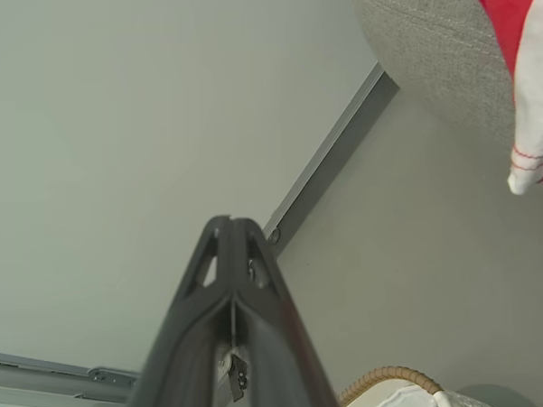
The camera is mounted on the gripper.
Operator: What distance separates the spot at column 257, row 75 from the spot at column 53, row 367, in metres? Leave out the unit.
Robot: 0.686
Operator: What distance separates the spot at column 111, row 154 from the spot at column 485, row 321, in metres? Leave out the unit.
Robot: 0.535
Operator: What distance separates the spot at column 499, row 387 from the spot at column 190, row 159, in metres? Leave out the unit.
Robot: 0.491
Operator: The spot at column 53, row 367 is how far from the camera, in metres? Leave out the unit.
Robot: 0.837
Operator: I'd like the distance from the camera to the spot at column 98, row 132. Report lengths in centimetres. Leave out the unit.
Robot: 62.1
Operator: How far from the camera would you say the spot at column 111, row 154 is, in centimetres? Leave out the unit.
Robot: 64.6
